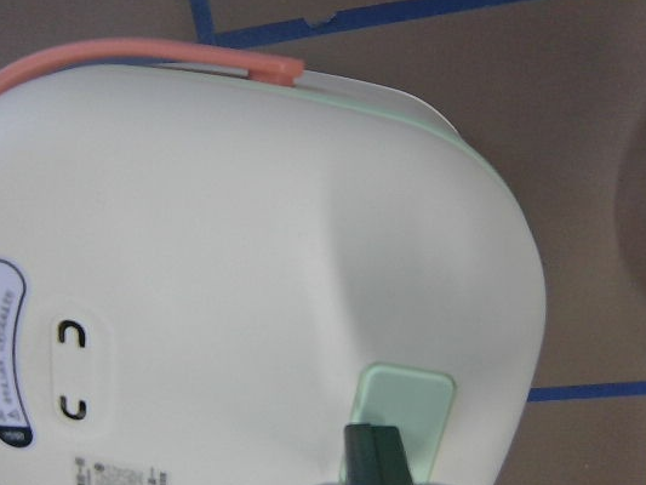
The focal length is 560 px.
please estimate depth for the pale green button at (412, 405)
15.2 centimetres.
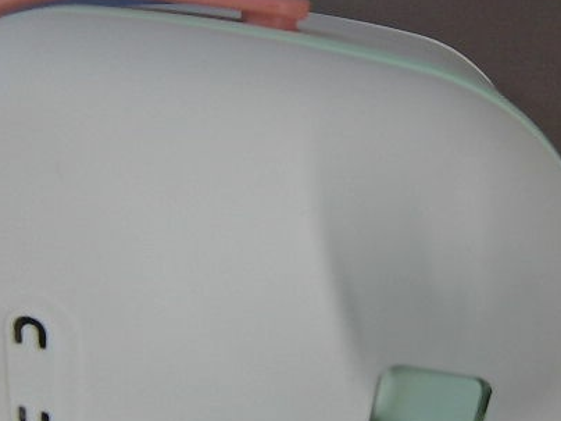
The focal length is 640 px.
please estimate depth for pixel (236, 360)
14.7 centimetres.
